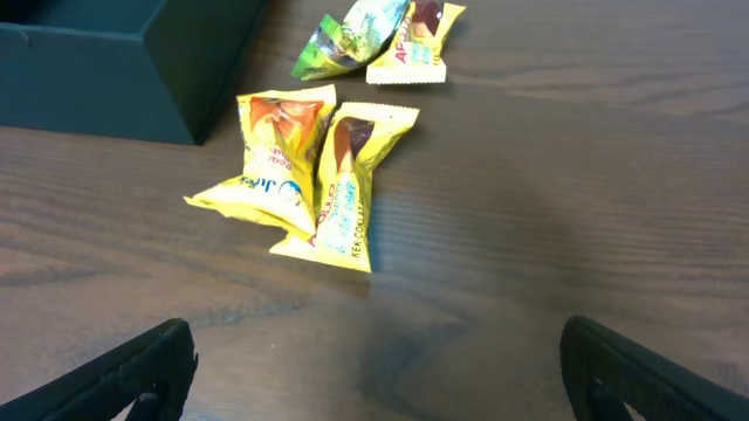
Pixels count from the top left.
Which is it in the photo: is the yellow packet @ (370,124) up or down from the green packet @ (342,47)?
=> Down.
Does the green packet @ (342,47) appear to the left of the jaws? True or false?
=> True.
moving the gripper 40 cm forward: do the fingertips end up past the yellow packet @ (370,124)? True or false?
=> True.
